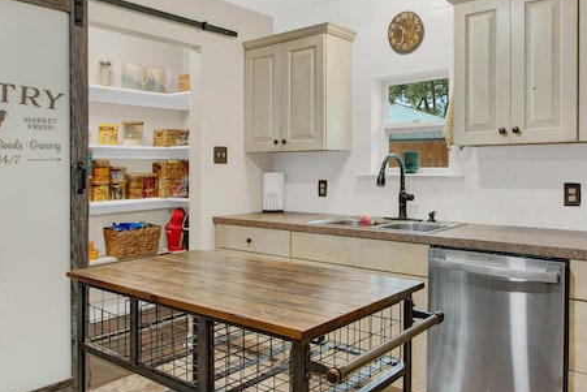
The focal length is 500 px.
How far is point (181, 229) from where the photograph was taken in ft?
15.1

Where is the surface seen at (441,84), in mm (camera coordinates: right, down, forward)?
(992, -748, 3236)

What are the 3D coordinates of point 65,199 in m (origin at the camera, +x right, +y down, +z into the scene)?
(-1.28, 0.02, 2.93)

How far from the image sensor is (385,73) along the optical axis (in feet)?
11.3

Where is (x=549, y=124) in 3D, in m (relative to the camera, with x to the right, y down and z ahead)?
(1.30, -0.36, 2.43)

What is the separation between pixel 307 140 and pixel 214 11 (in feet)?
3.93

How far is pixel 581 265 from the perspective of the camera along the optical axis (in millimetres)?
2057

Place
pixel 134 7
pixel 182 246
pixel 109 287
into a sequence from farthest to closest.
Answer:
pixel 182 246, pixel 134 7, pixel 109 287

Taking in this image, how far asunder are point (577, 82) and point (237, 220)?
7.42 feet

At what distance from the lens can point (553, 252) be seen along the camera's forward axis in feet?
6.94

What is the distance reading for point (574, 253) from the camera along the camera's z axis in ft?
6.76

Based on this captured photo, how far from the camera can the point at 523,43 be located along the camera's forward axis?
248cm

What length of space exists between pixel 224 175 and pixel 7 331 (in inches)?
65.9

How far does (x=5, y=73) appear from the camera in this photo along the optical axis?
2677 mm

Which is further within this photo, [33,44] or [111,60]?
[111,60]

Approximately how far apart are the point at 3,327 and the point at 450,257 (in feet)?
7.63

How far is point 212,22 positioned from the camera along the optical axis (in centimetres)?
367

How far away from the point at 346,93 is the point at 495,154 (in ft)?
3.86

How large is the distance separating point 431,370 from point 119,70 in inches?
144

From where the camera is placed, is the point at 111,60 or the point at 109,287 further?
the point at 111,60

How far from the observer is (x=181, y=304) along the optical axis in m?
1.52

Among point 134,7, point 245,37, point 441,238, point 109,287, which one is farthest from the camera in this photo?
point 245,37

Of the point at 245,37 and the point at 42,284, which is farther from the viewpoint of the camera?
the point at 245,37
